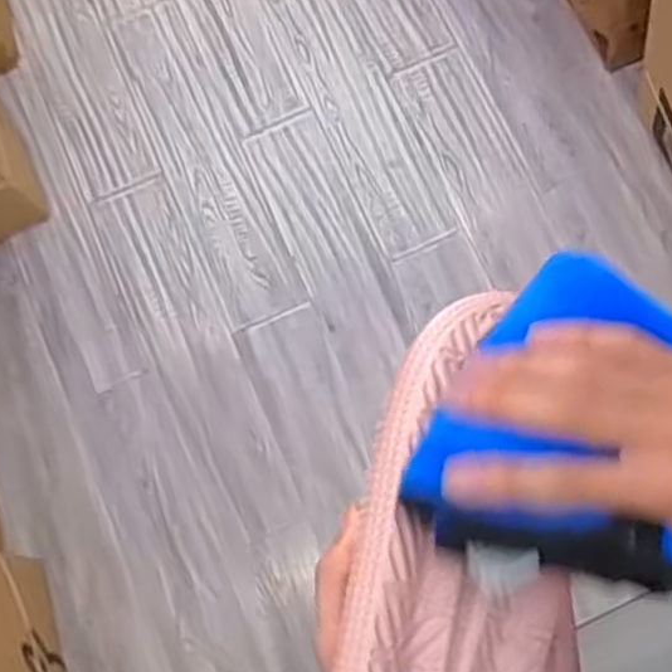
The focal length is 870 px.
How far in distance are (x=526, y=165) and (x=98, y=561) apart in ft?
3.89

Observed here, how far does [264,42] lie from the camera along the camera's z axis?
2.14 m

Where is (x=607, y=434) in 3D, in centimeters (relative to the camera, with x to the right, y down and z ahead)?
(11.3, 4.1, 34.8)

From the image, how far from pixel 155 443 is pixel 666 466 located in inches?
62.93

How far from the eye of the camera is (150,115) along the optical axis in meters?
2.13

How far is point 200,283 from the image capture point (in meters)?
1.96

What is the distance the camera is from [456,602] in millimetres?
363

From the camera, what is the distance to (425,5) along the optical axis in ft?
6.88

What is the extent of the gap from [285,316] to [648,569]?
5.145 ft

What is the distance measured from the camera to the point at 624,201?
1.80 metres

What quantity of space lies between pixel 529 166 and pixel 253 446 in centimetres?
82.5

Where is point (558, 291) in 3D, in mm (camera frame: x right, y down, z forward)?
(103, -20, 393)

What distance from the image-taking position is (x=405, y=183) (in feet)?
6.32

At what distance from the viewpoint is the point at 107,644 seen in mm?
1718

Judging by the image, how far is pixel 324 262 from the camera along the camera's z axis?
1.90 m

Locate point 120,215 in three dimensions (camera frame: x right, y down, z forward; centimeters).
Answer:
(-43.3, -24.2, 205.8)

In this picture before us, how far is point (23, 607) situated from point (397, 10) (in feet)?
4.84

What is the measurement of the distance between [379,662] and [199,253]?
1.69m

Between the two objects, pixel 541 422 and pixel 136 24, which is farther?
pixel 136 24
